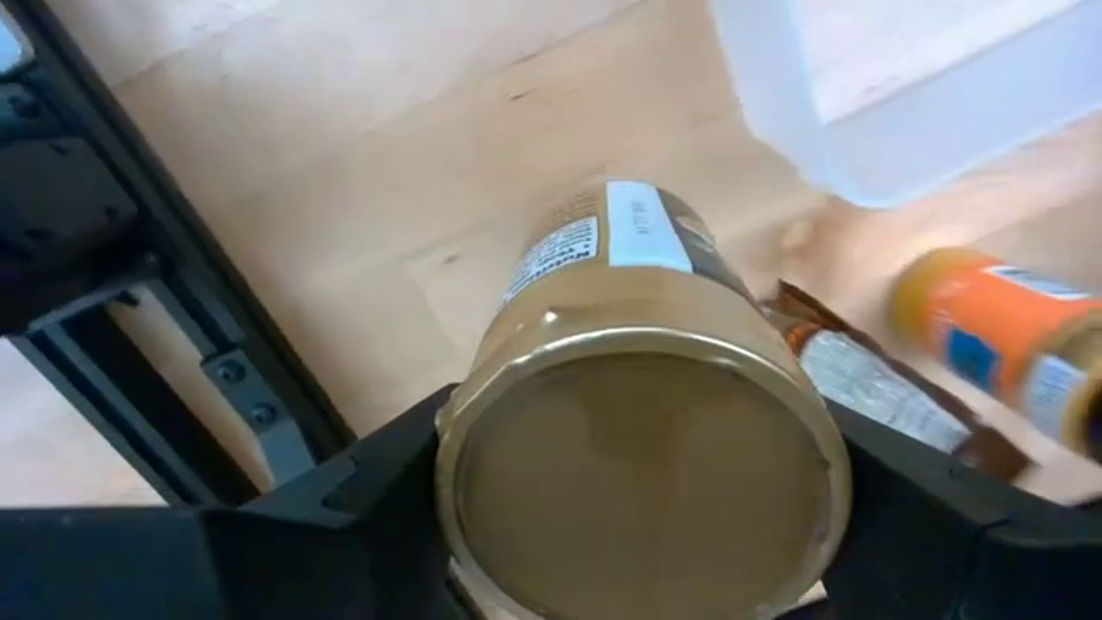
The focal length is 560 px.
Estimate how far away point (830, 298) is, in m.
0.244
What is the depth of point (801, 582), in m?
0.081
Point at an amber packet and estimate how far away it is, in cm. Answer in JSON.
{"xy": [870, 383], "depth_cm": 17.1}
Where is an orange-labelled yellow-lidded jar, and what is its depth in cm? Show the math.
Position in the image: (1008, 338)
Edges: (985, 392), (1056, 282)
Apparent size = √((1056 − 985)² + (392 − 282)²) = 131 px
Real size ≈ 4.5 cm
Distance = focal length × real size / apparent size = 560 × 4.5 / 131 = 19.2 cm
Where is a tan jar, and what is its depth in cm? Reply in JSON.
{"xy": [641, 452], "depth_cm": 7.5}
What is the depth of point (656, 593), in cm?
8.4
